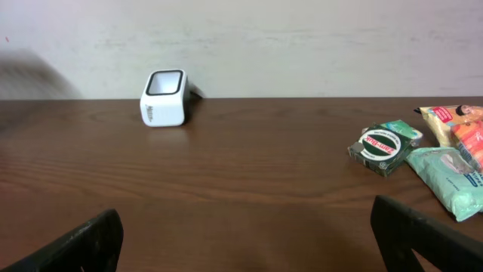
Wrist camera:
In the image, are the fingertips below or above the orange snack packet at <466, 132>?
below
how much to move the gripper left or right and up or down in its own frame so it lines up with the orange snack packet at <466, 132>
right: 31.2 centimetres; down: 6.5 centimetres
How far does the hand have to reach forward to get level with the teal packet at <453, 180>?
~17.0 centimetres
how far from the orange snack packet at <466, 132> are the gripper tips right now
~39.7 centimetres
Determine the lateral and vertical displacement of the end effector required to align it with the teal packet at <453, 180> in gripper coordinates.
right: 25.4 centimetres; down: 9.8 centimetres
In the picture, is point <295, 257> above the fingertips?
no
